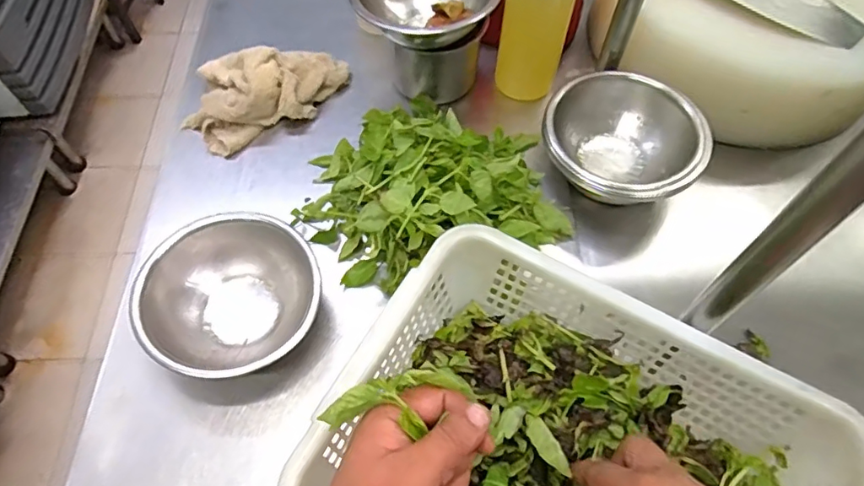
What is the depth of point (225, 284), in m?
0.47
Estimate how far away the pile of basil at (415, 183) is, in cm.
54.3
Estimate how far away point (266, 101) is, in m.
0.61
